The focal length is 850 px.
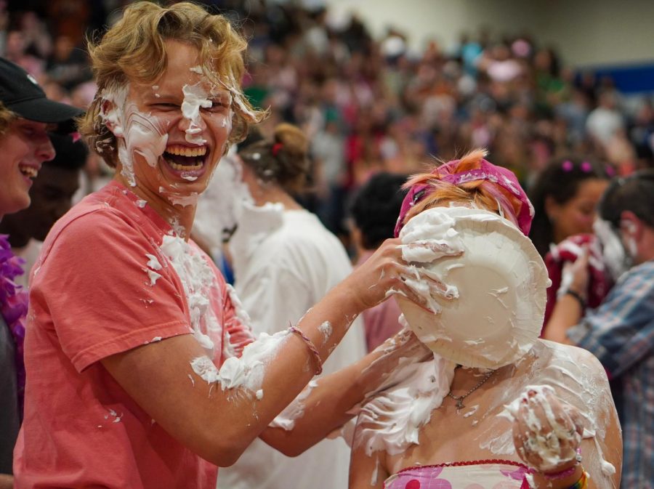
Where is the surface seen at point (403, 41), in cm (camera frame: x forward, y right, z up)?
(1357, 122, 325)

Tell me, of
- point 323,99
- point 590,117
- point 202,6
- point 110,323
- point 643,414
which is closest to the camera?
point 110,323

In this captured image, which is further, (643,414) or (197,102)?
(643,414)

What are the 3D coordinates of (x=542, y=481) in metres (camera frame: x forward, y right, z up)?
(1.58, 0.40, -0.44)

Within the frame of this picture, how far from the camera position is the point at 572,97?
13.6 m

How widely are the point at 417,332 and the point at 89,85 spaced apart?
508cm

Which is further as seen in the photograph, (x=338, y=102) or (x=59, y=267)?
(x=338, y=102)

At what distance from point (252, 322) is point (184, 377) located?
1.48 meters

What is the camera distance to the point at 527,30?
53.2ft

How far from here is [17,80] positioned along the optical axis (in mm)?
2342

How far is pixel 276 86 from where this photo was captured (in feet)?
32.3

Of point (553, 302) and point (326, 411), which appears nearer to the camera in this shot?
point (326, 411)

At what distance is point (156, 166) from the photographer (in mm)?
1854

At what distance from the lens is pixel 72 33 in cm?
870

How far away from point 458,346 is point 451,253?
22cm

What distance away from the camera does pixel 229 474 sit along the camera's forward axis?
2.97m

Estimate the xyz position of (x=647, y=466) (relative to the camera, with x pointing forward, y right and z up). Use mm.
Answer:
(2750, 1038, -720)

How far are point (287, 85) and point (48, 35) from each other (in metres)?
2.80

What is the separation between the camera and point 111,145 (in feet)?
6.49

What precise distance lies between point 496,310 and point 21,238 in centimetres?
182

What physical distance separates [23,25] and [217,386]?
287 inches

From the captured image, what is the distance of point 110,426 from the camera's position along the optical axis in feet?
5.56

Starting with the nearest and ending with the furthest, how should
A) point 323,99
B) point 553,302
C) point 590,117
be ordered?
point 553,302, point 323,99, point 590,117
